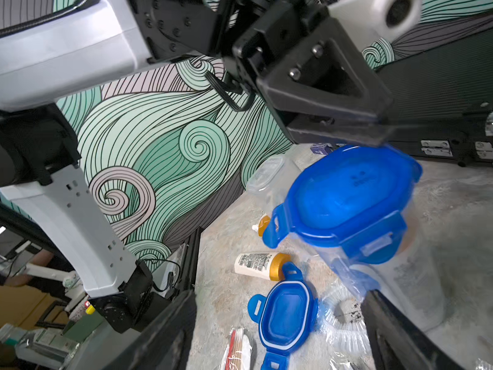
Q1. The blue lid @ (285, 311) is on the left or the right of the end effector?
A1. Right, judging by the image.

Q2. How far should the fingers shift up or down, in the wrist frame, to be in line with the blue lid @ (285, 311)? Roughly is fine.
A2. Looks like 176 millimetres down.

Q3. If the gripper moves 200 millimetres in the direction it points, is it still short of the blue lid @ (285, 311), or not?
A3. no

